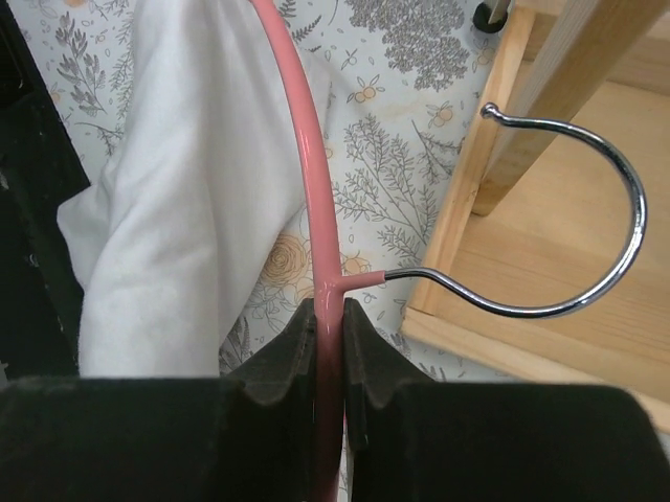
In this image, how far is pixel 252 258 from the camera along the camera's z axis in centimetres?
26.7

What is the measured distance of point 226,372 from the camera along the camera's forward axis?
0.965ft

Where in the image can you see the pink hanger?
[312, 178]

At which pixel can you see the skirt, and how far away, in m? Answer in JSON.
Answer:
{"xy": [178, 241], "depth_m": 0.192}

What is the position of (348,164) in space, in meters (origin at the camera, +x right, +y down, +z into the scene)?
(0.010, -0.069, 0.311)

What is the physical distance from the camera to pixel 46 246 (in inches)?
13.01

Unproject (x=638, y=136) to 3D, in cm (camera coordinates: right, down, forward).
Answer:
(21.1, -8.3, 28.3)

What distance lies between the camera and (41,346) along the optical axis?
316 millimetres

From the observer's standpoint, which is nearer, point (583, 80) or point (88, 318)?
point (583, 80)

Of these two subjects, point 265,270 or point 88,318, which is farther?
point 265,270

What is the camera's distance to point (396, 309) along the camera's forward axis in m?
0.289

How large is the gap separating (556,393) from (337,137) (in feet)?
0.983

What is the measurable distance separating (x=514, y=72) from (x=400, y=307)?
168 mm

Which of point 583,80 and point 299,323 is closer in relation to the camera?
point 299,323

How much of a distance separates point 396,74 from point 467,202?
0.136 m

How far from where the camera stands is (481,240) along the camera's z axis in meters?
0.284

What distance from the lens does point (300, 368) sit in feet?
0.276

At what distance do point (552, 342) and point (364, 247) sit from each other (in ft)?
0.458

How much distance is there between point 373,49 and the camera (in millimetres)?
324
